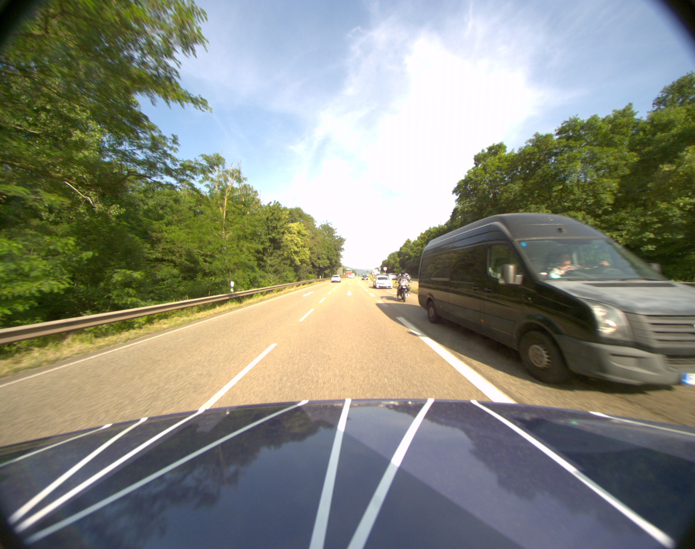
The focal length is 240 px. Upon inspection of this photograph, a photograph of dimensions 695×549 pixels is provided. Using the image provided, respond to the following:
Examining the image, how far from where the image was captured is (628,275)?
139 inches

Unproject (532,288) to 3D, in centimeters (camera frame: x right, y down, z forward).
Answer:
(263, 16, 350)

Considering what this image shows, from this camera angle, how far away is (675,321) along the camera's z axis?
2.53m

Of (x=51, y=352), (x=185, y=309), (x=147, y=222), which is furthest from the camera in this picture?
(x=147, y=222)

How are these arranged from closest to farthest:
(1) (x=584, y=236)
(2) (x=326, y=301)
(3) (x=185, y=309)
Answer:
(1) (x=584, y=236)
(3) (x=185, y=309)
(2) (x=326, y=301)

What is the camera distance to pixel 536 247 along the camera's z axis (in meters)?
3.88

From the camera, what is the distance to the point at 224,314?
37.7 feet

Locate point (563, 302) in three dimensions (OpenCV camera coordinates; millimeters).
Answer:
(2699, 314, 3073)

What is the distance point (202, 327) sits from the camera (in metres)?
8.66

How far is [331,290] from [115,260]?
17055 millimetres

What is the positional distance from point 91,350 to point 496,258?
974cm

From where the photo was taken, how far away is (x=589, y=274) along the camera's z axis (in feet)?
13.7

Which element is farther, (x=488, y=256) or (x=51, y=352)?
(x=51, y=352)

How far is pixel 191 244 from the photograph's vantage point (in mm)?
27519

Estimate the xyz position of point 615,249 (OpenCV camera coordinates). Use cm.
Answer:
(434, -45, 397)

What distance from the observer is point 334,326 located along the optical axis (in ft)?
26.9

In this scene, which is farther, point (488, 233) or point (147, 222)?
point (147, 222)

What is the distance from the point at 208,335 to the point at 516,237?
819cm

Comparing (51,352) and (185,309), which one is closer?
(51,352)

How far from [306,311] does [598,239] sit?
398 inches

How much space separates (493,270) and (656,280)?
1998mm

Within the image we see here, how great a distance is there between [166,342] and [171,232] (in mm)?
26225

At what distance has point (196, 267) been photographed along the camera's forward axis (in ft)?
90.1
